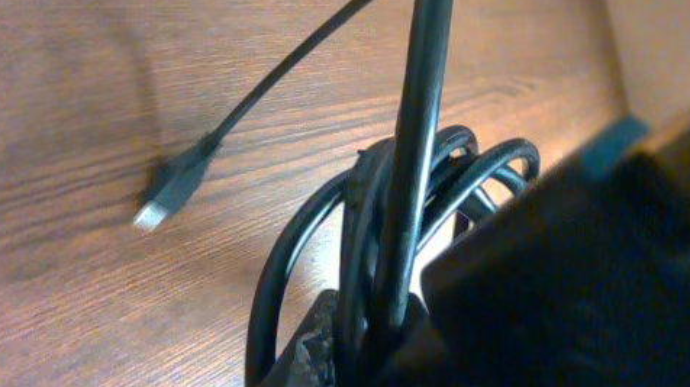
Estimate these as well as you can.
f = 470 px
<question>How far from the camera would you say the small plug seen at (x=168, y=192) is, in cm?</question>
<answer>22.8cm or so.</answer>
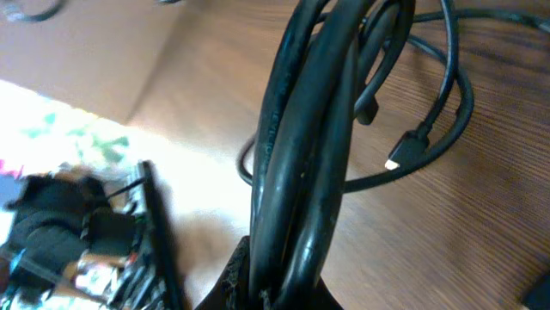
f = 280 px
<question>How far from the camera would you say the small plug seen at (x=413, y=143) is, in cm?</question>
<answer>17.0cm or so.</answer>
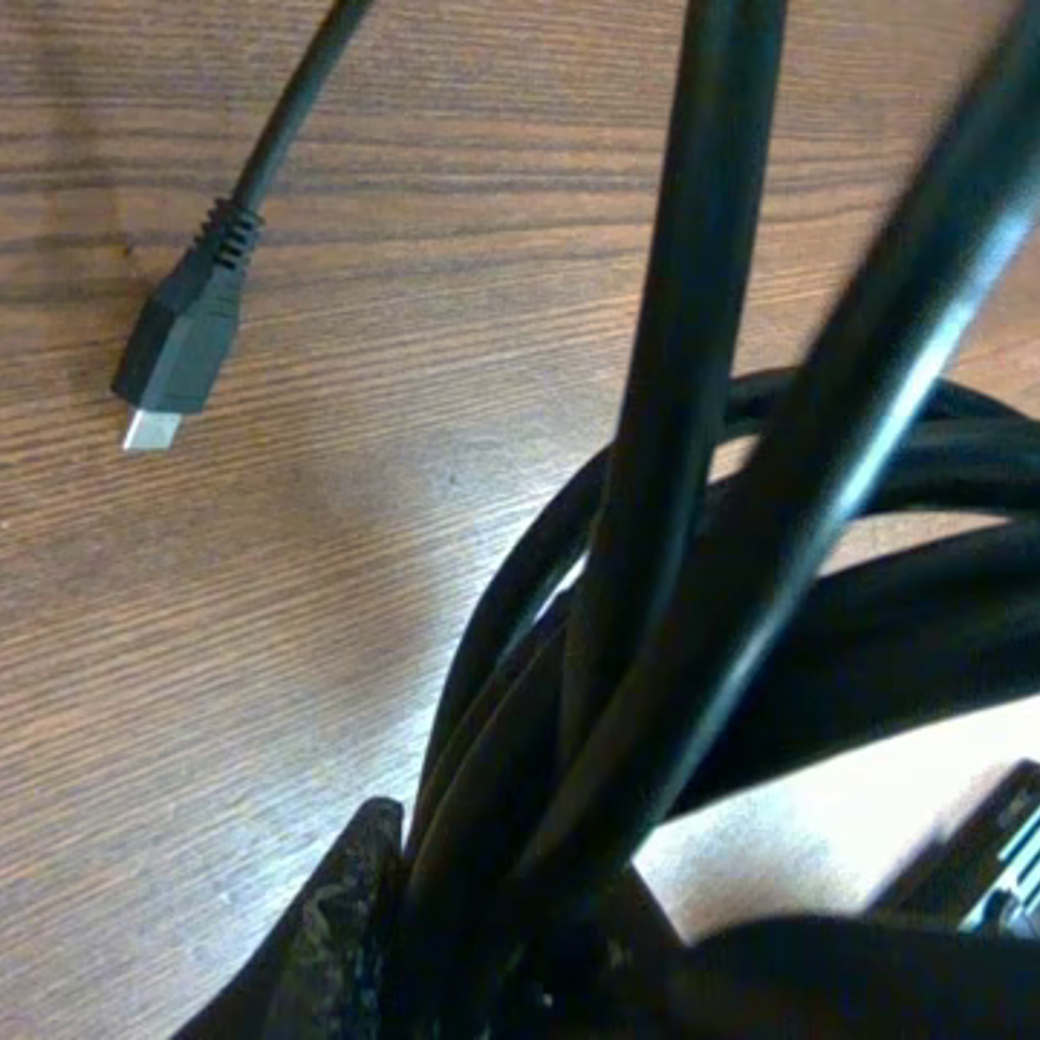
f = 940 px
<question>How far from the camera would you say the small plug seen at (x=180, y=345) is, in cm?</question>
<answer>19.2cm or so.</answer>
